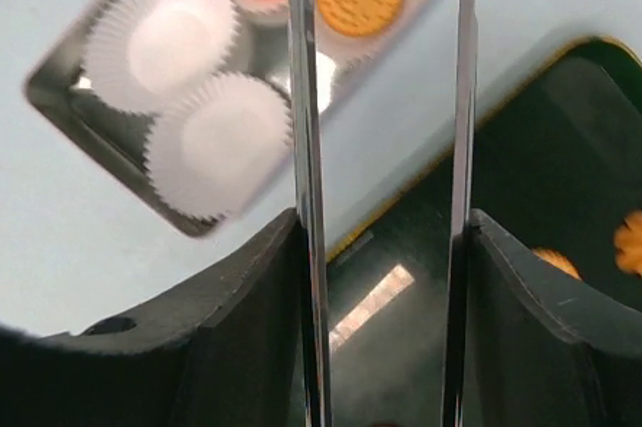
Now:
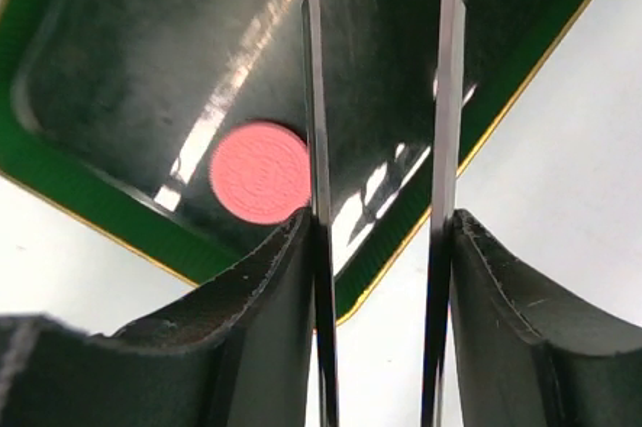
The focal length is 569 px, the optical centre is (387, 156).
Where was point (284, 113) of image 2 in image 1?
[409, 425]
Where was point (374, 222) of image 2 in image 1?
out of view
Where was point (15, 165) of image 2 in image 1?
out of view
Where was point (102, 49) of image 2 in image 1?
hidden
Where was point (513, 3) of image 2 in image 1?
hidden
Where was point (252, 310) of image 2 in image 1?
on the gripper
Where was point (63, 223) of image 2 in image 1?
out of view
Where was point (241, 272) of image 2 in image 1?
on the gripper
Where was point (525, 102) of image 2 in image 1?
out of view
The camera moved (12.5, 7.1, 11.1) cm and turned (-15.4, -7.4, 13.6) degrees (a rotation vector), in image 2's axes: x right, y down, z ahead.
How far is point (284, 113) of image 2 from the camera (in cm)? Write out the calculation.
Match in image 1: (409, 425)
Lens distortion: small
With the camera's turn undone = (409, 425) rotated by (15.4, 7.4, -13.6) degrees = (520, 240)
Parallax in x = 520 − 284 = 236 px
Pixels from centre = 520 − 387 = 133 px
Depth = (focal length × move right − pixels from centre × move ahead) / parallax = (569 × 12.5 − 133 × 11.1) / 236 = (7112.5 − 1476.3) / 236 = 5636.2 / 236 = 23.9 cm
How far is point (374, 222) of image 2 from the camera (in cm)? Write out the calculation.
Match in image 1: out of view, so can't triangulate
Depth ≈ 25.3 cm
